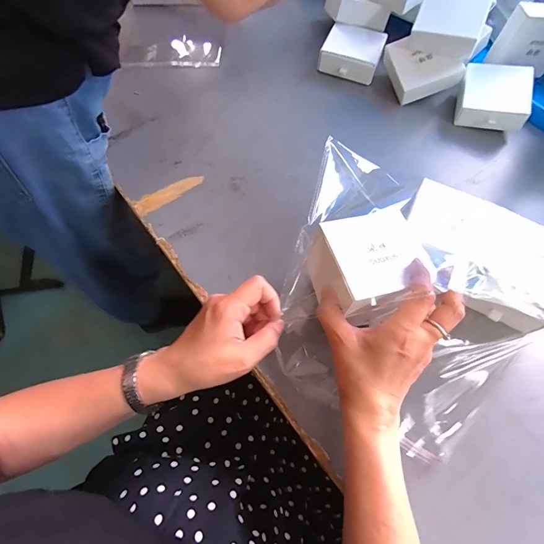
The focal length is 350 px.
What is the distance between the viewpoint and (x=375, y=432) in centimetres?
28.0

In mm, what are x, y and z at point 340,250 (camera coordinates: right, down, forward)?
(64, -20, 322)

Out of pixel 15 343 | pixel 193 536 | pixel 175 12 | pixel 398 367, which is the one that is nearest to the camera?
pixel 398 367

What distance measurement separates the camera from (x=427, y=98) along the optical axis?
22.65 inches

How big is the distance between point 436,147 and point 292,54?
305 mm

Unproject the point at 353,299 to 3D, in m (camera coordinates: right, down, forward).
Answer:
(0.071, 0.024, 0.300)

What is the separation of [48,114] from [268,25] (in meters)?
0.460

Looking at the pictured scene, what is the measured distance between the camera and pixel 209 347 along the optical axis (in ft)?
0.955

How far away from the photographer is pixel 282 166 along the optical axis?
19.79 inches

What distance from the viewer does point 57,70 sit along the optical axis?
1.138 ft

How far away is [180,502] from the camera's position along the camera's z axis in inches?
13.59

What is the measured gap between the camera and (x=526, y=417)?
36.4 cm

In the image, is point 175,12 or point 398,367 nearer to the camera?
point 398,367

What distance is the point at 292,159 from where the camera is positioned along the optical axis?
1.676 feet

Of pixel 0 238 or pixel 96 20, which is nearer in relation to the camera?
pixel 96 20

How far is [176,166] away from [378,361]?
37.5 centimetres

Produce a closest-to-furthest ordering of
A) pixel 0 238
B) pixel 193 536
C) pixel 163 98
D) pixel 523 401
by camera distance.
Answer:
pixel 193 536 → pixel 523 401 → pixel 163 98 → pixel 0 238

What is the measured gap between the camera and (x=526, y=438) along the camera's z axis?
1.170ft

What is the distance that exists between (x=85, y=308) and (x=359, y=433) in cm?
116.8

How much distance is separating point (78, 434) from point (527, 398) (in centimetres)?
45.0

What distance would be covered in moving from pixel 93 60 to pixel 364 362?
16.36 inches

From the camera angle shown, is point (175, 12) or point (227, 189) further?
point (175, 12)

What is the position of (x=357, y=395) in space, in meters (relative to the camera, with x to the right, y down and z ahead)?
(0.071, 0.103, 0.288)
